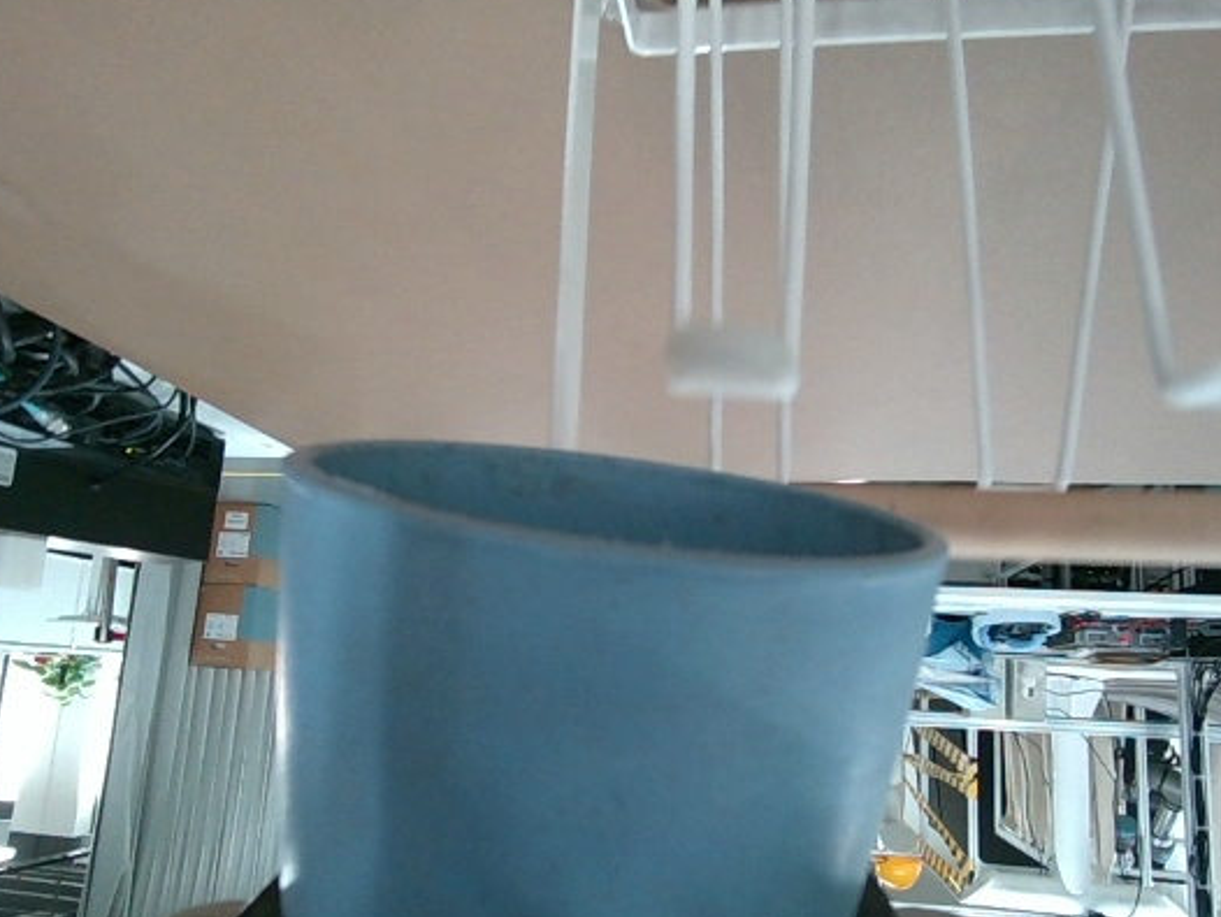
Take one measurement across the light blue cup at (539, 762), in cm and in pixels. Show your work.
Actual size ~ 6.3 cm
Edge pixels: (283, 759), (889, 767)
Size in pixels = sqrt((889 - 283)**2 + (767 - 759)**2) = 606 px
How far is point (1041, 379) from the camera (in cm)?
56.4
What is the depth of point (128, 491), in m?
0.772
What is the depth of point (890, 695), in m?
0.089
